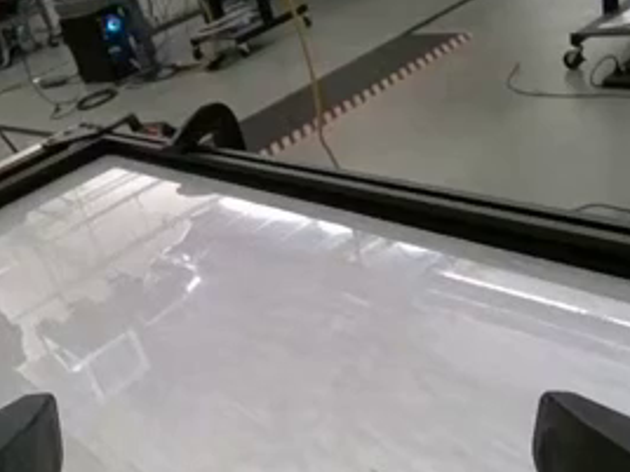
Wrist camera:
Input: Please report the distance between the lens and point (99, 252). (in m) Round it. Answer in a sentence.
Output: The depth of point (99, 252) is 0.58 meters.
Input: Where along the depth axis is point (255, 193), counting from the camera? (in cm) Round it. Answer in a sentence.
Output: In camera coordinates, point (255, 193) has a depth of 61 centimeters.
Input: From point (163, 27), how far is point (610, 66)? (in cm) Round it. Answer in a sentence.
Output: The distance from point (163, 27) to point (610, 66) is 227 centimeters.
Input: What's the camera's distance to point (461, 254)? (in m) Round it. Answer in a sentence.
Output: The distance from the camera to point (461, 254) is 0.44 meters.
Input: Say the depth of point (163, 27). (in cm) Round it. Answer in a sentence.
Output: Relative to the camera, point (163, 27) sits at a depth of 422 centimeters.
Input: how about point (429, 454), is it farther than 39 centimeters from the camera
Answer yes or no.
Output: No
